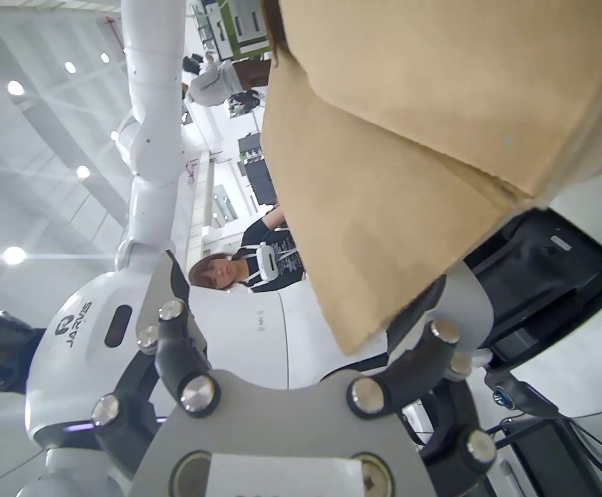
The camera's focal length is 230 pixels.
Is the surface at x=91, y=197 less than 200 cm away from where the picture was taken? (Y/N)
N
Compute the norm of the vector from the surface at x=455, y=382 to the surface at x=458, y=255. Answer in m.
0.043 m
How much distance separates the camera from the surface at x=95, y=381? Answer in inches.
11.0 in
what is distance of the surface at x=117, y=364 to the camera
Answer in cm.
29.8 cm
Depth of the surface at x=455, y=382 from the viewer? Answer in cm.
7.1 cm
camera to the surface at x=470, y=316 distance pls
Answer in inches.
2.8 in
